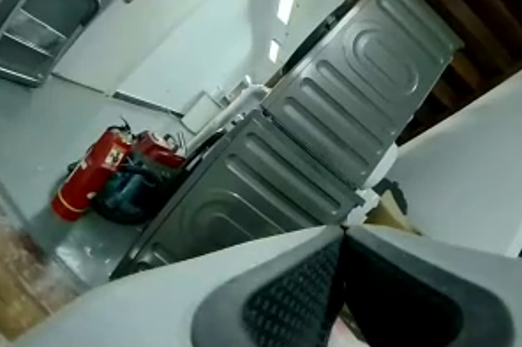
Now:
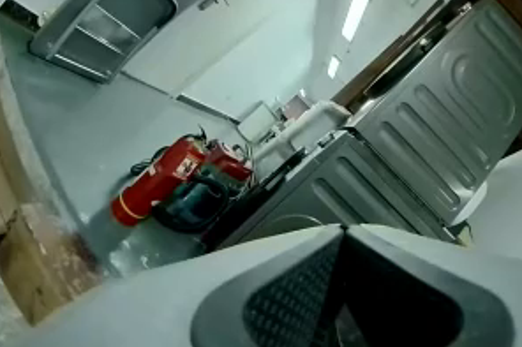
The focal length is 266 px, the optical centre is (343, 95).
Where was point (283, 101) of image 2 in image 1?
[226, 89]
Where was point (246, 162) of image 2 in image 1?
[177, 150]
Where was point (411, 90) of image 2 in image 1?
[313, 66]
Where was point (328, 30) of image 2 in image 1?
[265, 15]
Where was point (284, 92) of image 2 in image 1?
[227, 80]
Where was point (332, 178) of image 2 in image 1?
[243, 154]
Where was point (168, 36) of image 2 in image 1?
[94, 33]
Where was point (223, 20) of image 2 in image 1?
[150, 12]
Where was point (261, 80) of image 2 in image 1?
[201, 70]
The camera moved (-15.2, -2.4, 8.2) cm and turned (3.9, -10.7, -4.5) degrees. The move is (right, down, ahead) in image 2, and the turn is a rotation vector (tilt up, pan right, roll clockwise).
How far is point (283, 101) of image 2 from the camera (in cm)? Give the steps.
Same point in image 1: (226, 89)
Lens distortion: too large to triangulate
Depth ≈ 518.8 cm
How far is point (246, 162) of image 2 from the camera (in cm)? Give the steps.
Same point in image 1: (177, 150)
Lens distortion: too large to triangulate
Depth ≈ 129.3 cm
